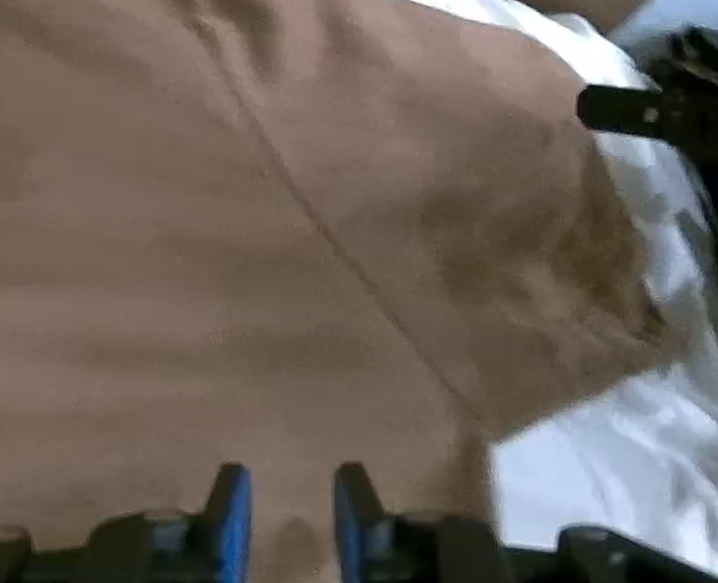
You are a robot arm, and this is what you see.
- Estimate how far the spot at (392,130) lies from the spot at (312,290) in the physical scene. Report lengths in cm. Just the number.
= 8.5
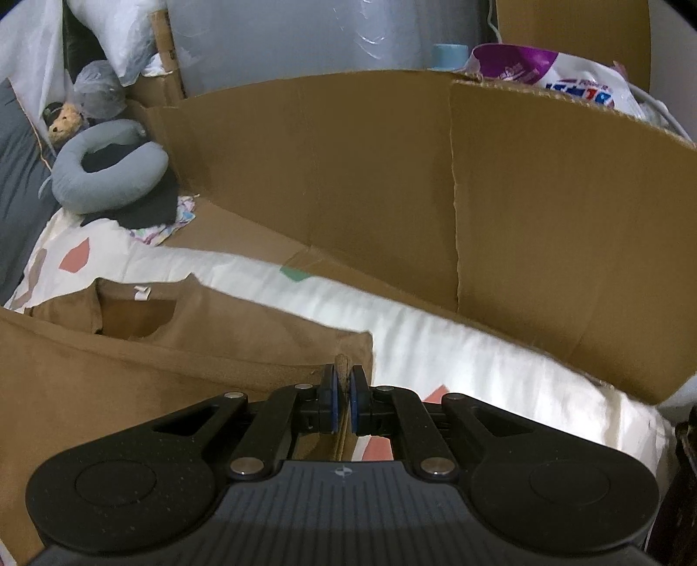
- Estimate how far the spot at (248,225) lies from the spot at (496,138) in the physical scene. Report lengths in cm. Just the number.
= 42.1
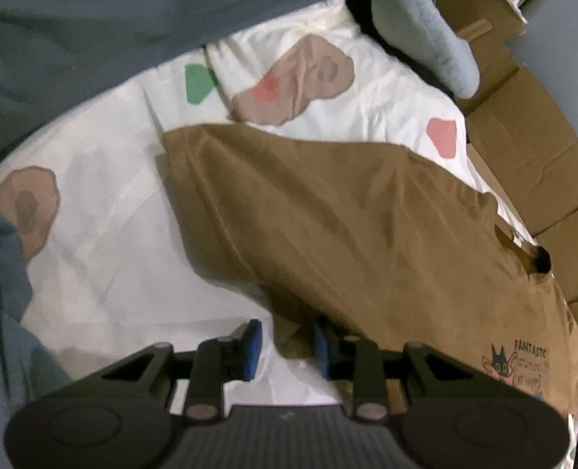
- Estimate how far the spot at (381,157) lies from the spot at (176,119) in the physical scene. Report lengths in cm. Just the number.
= 17.5
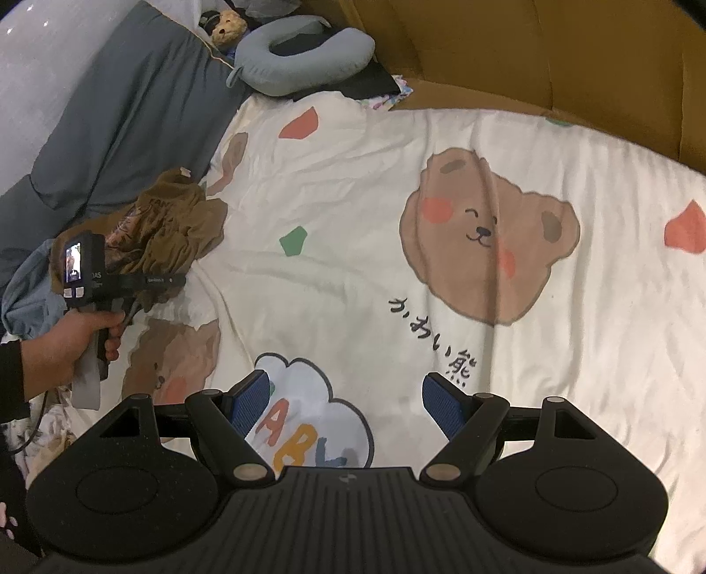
- Estimate how far the spot at (136,114) lies from the spot at (445,294) in the physical scene. Report lengths in cm. Just the number.
= 69.6
